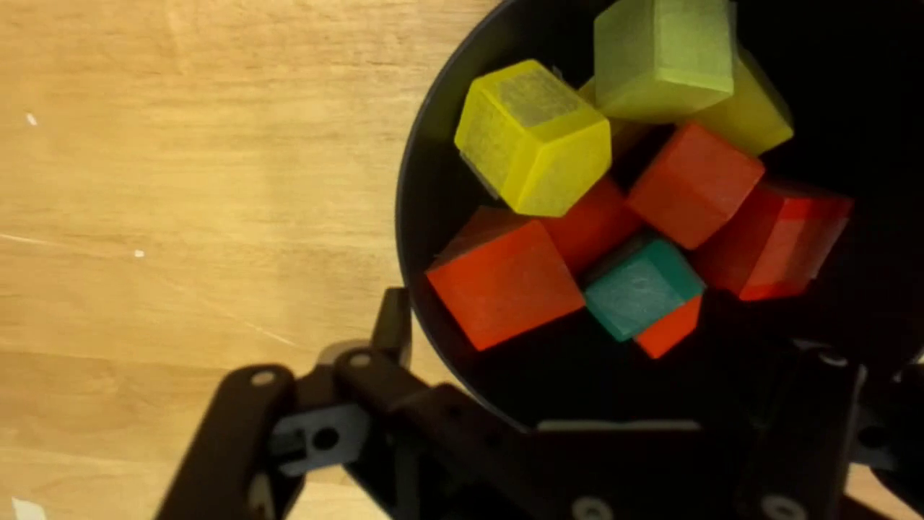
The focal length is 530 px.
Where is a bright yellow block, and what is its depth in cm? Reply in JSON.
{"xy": [534, 136], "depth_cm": 15.6}
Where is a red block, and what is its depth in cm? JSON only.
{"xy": [508, 284], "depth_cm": 18.8}
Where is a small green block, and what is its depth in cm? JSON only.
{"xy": [642, 288], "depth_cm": 18.7}
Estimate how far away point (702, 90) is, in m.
0.156
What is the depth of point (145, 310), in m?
0.285
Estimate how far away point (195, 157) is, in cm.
24.6
